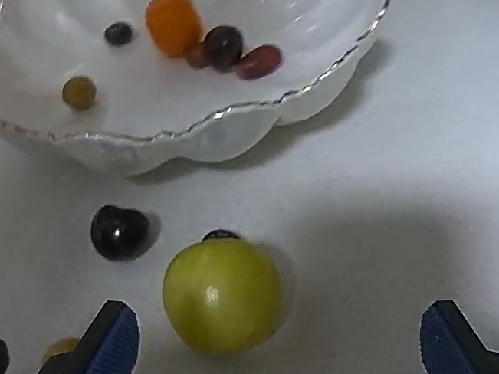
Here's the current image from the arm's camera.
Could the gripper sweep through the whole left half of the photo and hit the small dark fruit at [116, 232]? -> yes
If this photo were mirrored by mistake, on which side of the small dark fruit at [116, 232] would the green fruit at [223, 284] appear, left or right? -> left
